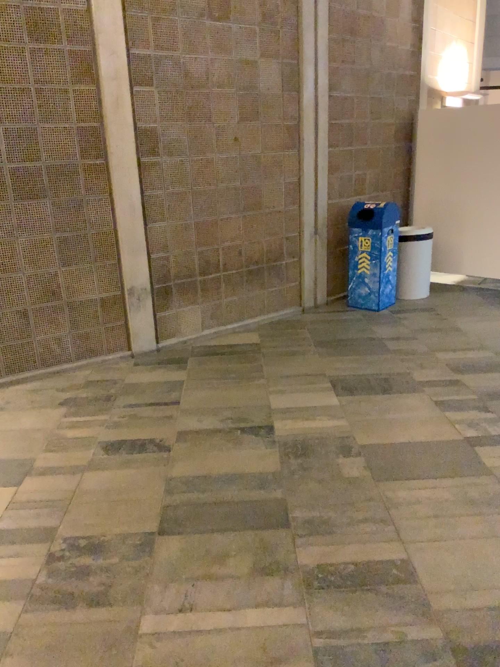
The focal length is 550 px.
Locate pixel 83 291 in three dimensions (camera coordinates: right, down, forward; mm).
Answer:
(-1285, -267, 4285)

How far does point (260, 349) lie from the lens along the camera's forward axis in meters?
4.60

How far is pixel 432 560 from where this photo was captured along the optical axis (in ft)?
7.26

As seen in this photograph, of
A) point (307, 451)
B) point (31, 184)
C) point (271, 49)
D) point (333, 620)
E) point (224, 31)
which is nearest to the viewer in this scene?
point (333, 620)

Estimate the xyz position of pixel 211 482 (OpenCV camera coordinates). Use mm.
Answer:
(-195, 799, 2830)

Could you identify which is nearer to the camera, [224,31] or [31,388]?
[31,388]

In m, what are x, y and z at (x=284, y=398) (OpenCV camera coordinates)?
(0.24, 0.49, 3.72)

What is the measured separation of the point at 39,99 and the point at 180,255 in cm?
157

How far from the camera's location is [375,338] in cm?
471

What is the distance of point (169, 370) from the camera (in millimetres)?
4273

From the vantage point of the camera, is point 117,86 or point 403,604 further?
point 117,86

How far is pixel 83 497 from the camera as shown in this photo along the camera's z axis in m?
2.72

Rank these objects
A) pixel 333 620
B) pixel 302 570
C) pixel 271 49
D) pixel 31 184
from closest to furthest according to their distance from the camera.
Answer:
1. pixel 333 620
2. pixel 302 570
3. pixel 31 184
4. pixel 271 49

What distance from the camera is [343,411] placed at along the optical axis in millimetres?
3496

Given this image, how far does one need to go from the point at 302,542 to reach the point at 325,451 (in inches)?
30.4

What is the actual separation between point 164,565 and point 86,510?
0.57 metres

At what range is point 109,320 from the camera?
4457mm

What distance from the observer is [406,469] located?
9.32 feet

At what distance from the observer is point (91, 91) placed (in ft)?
13.0

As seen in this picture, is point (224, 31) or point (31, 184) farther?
point (224, 31)

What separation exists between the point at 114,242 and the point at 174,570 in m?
2.77

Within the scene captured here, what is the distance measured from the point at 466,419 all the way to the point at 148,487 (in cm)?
191

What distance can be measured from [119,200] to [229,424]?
1.99 meters
